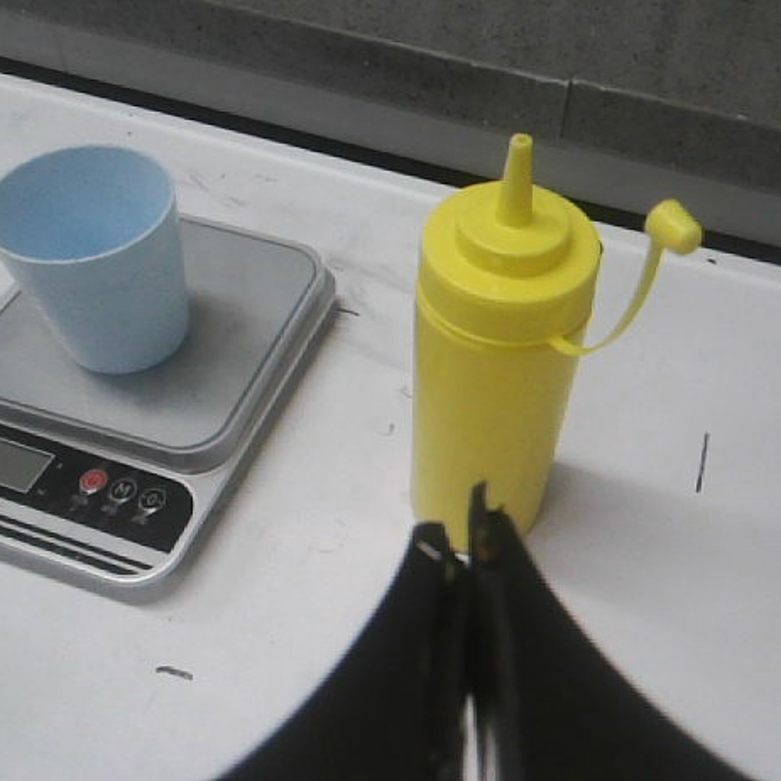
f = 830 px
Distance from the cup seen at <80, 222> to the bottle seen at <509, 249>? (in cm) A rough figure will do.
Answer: 21
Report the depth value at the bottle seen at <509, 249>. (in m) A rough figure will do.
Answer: 0.25
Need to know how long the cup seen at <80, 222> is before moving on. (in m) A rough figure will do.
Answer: 0.10
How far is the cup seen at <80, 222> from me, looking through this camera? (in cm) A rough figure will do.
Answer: 37
